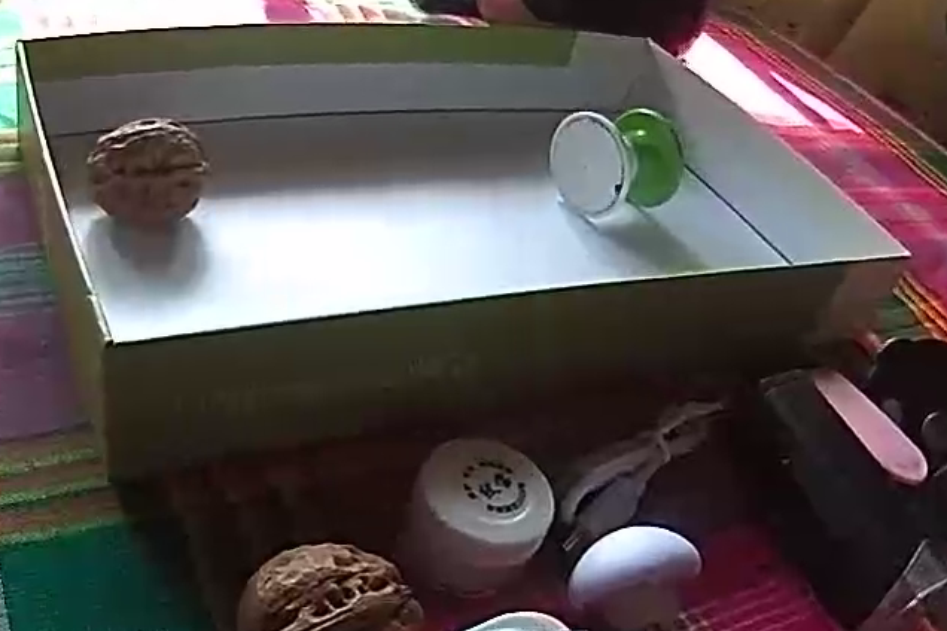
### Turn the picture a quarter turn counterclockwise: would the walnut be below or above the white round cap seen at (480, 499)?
below

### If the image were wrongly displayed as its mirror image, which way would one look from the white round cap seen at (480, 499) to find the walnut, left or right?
right

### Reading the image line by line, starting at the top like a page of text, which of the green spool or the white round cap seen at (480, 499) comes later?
the white round cap

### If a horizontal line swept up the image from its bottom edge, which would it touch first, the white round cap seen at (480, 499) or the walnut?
the white round cap

